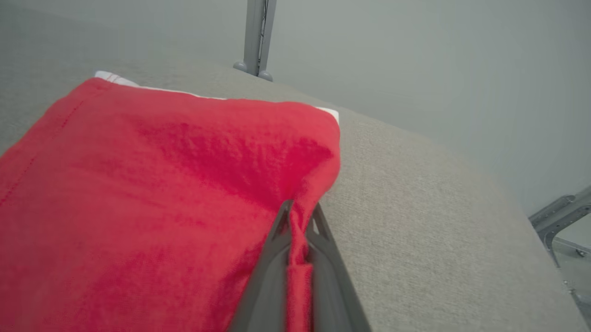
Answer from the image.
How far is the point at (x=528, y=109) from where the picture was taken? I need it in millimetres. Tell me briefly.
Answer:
Roughly 507 millimetres from the viewpoint.
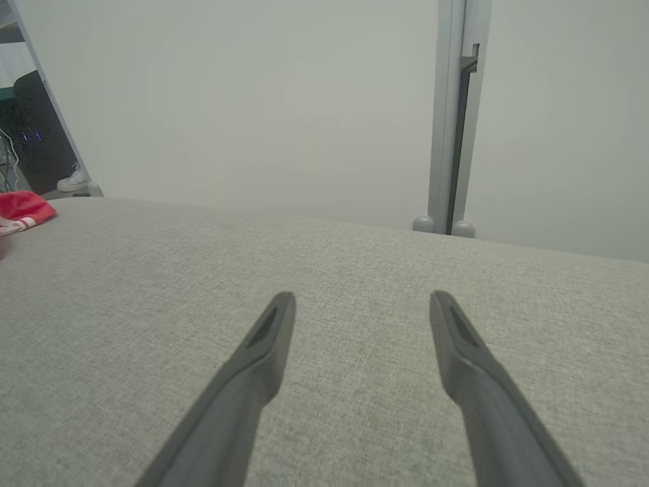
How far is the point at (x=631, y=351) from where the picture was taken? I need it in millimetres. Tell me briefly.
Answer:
Roughly 138 millimetres from the viewpoint.
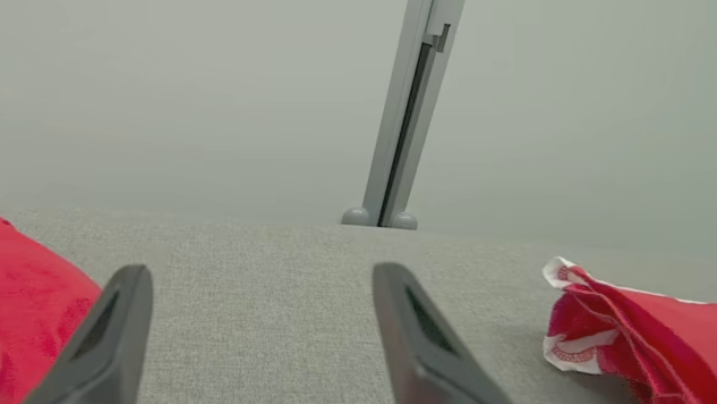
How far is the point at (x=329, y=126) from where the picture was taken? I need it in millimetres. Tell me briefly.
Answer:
Roughly 760 millimetres from the viewpoint.
